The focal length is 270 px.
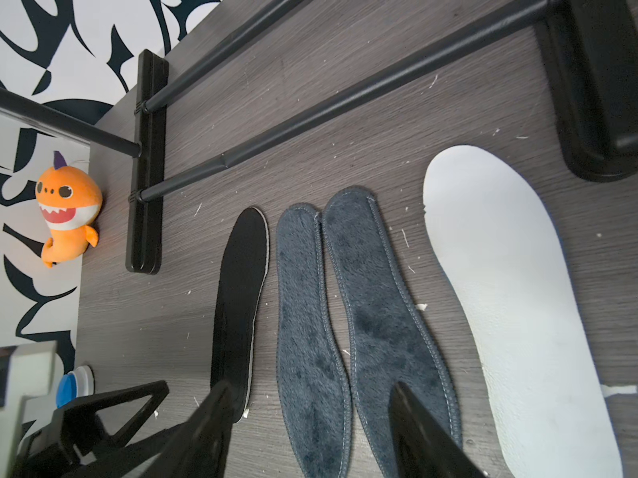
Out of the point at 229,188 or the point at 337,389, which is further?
the point at 229,188

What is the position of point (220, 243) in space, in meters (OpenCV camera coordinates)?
(-0.136, 0.007, 0.367)

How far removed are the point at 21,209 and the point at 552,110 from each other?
3.052ft

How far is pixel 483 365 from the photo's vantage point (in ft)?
0.621

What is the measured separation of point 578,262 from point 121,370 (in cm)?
61.9

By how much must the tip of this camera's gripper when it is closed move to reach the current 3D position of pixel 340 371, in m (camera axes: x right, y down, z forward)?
(0.020, 0.064, 0.154)

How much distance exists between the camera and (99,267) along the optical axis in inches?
21.96

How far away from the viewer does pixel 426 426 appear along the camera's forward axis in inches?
2.97

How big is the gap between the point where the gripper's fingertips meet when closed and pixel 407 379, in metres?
0.151

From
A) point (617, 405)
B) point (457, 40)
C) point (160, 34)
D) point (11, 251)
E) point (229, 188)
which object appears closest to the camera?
point (617, 405)

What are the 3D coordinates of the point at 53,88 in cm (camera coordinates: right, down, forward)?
(-59.0, -31.2, 58.6)

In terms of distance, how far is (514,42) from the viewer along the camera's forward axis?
0.214 m

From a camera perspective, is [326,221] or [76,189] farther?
[76,189]

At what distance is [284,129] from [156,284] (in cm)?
32.6

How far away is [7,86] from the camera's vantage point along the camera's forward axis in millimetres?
568

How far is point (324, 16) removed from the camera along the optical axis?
32.3cm

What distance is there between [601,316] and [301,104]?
0.319 metres

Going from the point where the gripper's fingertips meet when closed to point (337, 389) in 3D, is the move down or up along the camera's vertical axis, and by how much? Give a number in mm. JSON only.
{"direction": "down", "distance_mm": 79}

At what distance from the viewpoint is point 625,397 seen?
0.159 m

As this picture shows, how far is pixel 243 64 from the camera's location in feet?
1.289

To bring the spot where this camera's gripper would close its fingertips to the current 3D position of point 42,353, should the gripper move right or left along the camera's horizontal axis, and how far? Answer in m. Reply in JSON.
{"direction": "left", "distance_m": 0.189}

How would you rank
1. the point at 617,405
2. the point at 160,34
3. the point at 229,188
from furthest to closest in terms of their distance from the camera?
the point at 160,34 > the point at 229,188 > the point at 617,405

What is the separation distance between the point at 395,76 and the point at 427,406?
0.235m

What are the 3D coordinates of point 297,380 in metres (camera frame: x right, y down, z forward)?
(-0.022, 0.134, 0.270)

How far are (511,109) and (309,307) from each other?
23.4 cm

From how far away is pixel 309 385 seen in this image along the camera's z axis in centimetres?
26.3

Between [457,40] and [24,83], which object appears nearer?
[457,40]
